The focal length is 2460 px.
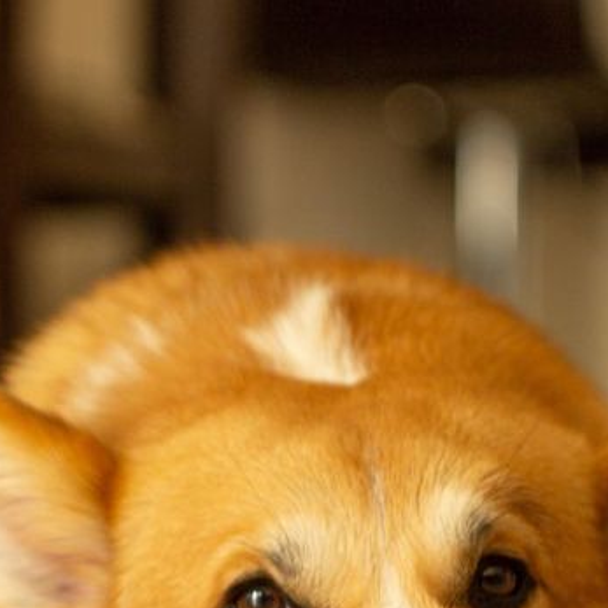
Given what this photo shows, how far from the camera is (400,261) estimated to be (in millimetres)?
2237

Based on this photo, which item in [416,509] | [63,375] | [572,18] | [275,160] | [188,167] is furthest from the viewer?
[275,160]

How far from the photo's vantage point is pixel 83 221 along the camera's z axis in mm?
5176

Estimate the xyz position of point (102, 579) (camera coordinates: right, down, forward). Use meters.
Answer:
(-0.15, 0.20, 1.83)

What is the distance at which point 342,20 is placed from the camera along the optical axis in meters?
5.19

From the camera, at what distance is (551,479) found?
177 centimetres

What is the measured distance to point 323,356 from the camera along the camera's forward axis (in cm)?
190

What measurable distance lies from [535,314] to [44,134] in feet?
9.10

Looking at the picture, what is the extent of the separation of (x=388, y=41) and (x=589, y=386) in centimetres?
308

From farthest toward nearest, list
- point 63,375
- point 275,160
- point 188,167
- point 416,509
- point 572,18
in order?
point 275,160 > point 572,18 > point 188,167 > point 63,375 > point 416,509

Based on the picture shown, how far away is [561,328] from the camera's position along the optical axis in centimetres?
620

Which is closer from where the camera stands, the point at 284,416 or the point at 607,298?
the point at 284,416

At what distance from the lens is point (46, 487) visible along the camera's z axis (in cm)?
179

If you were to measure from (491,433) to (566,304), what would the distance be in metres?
4.47

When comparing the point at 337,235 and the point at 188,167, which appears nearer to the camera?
the point at 188,167

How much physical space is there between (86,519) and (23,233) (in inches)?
65.4

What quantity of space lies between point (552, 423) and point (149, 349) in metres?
0.34

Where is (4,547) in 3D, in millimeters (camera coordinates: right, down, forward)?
(-227, 185, 1860)

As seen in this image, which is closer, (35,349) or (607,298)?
(35,349)

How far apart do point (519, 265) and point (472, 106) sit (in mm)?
359

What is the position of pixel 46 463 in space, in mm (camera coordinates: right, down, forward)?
(-187, 116, 1787)

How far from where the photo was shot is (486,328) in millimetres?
1998

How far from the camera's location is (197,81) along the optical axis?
13.0 ft
